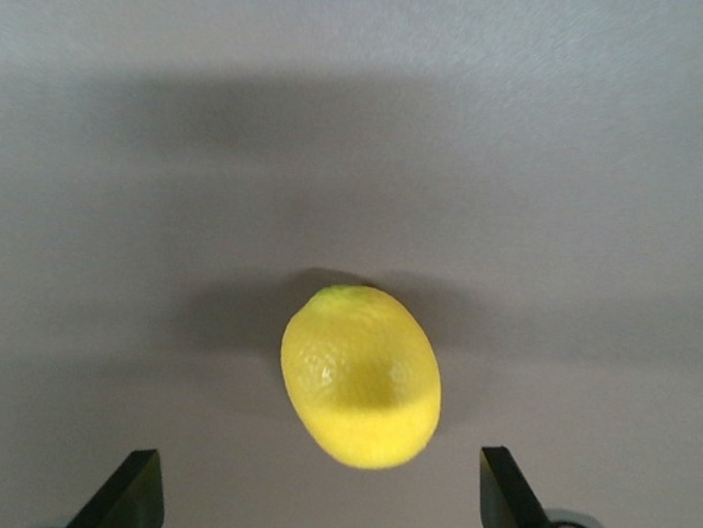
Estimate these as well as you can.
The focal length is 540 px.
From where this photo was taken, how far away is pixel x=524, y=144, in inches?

about 9.4 in

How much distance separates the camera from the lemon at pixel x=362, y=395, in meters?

about 0.221 m

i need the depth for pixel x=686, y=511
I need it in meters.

about 0.290 m

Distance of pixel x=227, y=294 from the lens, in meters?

about 0.272 m

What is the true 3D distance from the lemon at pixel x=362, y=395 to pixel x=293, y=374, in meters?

about 0.033 m

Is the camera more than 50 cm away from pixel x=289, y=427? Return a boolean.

false

